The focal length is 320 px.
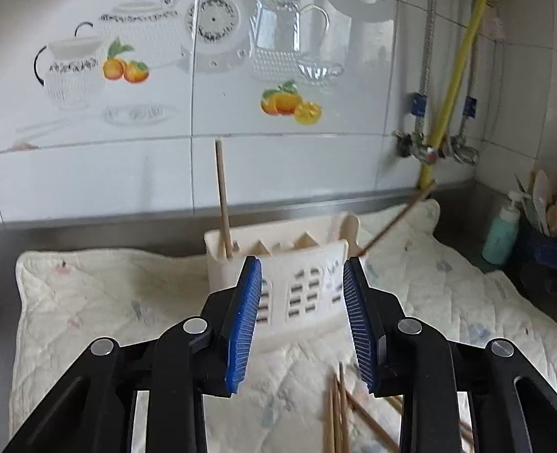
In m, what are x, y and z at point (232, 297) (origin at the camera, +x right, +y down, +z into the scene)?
(-0.015, 0.023, 0.099)

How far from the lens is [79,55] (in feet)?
1.002

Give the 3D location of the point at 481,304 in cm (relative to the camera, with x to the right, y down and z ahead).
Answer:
(33.0, 14.1, 43.4)

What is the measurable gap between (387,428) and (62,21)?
0.616 m

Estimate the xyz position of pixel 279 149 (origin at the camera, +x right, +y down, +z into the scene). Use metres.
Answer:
(0.001, -0.117, 0.473)

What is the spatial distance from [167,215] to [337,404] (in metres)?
0.336

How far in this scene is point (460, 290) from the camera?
0.474m

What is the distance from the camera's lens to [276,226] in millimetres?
379

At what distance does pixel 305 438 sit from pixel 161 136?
1.334ft

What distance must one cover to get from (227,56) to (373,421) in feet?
1.574

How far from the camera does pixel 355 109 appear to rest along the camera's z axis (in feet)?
1.589

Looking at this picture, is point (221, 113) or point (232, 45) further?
point (221, 113)

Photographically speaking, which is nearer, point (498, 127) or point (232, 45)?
point (232, 45)

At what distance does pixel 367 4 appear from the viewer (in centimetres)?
40.0

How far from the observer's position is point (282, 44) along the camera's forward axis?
395mm

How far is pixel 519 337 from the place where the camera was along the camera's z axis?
356mm

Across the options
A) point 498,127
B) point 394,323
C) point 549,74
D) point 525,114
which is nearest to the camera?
point 394,323

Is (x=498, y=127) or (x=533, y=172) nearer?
(x=533, y=172)

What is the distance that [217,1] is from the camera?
0.336m

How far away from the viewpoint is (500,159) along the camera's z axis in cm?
59.3

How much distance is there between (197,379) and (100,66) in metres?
0.411

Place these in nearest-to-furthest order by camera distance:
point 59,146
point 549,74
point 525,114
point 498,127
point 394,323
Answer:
1. point 394,323
2. point 59,146
3. point 549,74
4. point 525,114
5. point 498,127

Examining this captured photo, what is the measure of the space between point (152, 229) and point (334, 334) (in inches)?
11.47
